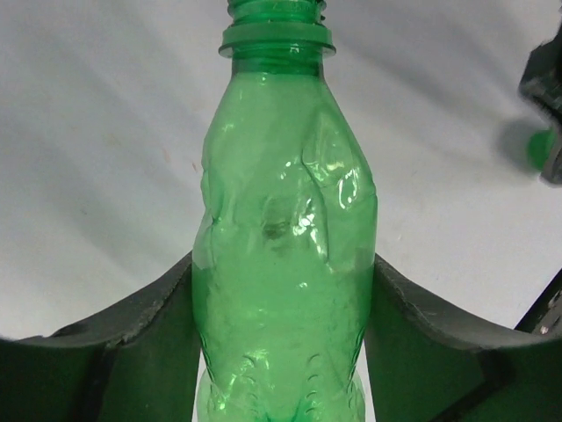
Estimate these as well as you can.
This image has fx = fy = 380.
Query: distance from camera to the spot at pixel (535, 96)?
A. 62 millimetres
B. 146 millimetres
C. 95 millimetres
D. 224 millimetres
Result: B
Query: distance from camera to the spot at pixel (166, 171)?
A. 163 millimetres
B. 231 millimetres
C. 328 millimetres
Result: B
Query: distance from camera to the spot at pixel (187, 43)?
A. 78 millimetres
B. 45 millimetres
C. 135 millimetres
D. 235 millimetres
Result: D
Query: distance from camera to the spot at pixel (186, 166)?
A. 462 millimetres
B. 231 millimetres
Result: B
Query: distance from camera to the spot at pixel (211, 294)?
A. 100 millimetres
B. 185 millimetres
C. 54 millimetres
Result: A
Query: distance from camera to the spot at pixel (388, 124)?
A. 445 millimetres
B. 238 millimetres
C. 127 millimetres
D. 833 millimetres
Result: B
